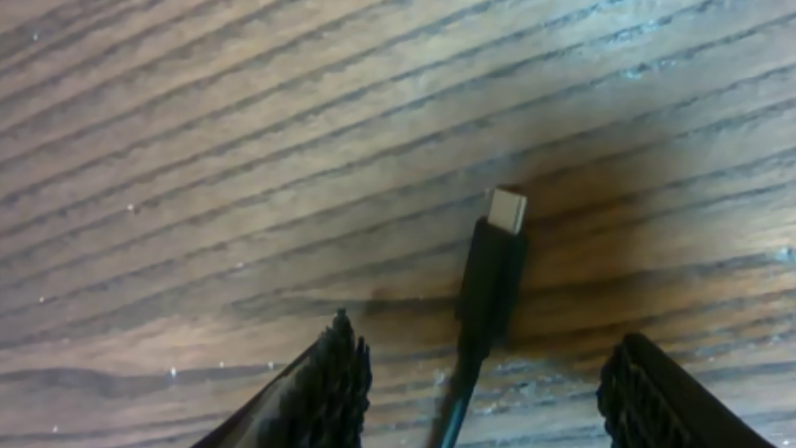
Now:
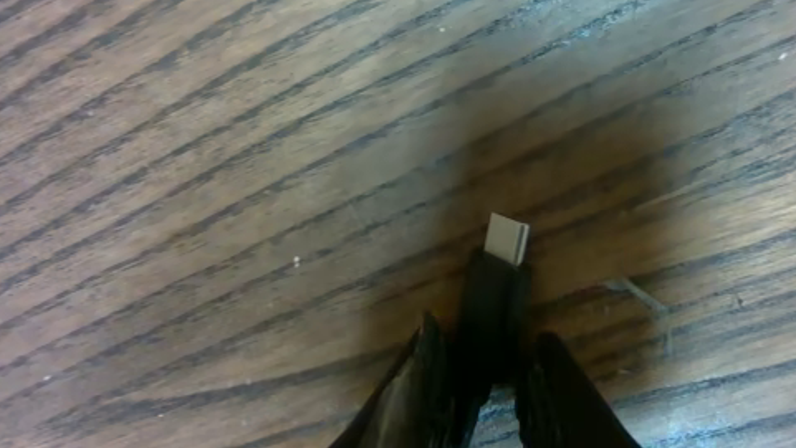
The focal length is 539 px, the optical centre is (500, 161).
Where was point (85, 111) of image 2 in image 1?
[319, 29]
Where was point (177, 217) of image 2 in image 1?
[384, 135]
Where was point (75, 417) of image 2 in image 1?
[254, 303]
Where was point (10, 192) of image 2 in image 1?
[239, 92]
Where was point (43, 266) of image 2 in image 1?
[254, 162]
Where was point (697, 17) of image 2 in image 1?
out of view
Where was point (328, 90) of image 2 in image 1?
[544, 40]
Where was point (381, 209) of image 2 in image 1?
[574, 153]
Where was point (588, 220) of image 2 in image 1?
[766, 191]
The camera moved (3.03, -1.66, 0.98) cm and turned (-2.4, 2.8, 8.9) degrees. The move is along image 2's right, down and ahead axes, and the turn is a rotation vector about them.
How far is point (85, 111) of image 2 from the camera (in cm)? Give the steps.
Same point in image 1: (319, 29)
Lens distortion: small
Without the rotation = (319, 29) rotated by (2.4, -2.8, -8.9) degrees = (267, 35)
Parallax in x = 267 − 85 = 182 px
Pixels from centre = 267 − 500 = -233 px
Depth = (focal length × move right − pixels from centre × move ahead) / parallax = (539 × 3.03 − (-233) × 0.98) / 182 = (1633.17 − (-228.34)) / 182 = 1861.51 / 182 = 10.2 cm
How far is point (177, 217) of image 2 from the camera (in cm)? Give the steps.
Same point in image 1: (384, 135)
Lens distortion: small
Without the rotation = (384, 135) rotated by (2.4, -2.8, -8.9) degrees = (351, 133)
Parallax in x = 351 − 177 = 174 px
Pixels from centre = 351 − 500 = -149 px
Depth = (focal length × move right − pixels from centre × move ahead) / parallax = (539 × 3.03 − (-149) × 0.98) / 174 = (1633.17 − (-146.02)) / 174 = 1779.19 / 174 = 10.2 cm
